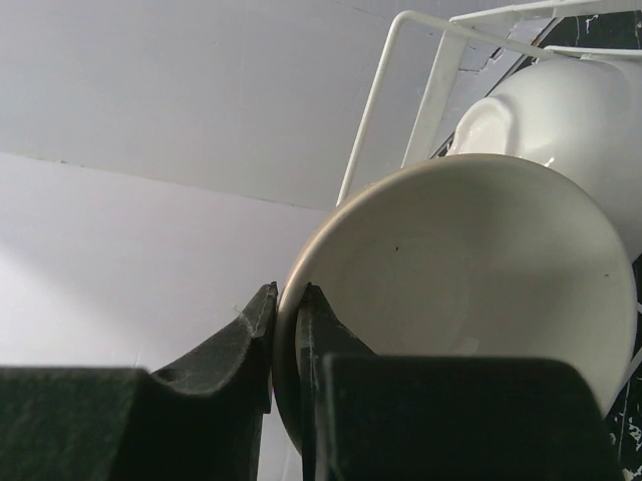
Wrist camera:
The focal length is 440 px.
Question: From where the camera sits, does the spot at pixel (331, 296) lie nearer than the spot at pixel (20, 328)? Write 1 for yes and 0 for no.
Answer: 1

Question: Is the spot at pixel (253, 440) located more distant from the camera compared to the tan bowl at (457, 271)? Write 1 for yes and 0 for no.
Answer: 0

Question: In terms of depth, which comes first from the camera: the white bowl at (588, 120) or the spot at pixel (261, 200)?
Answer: white bowl at (588, 120)

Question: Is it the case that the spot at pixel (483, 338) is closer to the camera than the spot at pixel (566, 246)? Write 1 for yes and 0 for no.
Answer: 0

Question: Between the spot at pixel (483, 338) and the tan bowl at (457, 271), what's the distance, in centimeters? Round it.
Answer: 3

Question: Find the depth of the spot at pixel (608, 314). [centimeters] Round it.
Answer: 14

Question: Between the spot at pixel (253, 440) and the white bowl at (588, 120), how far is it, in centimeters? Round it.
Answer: 16

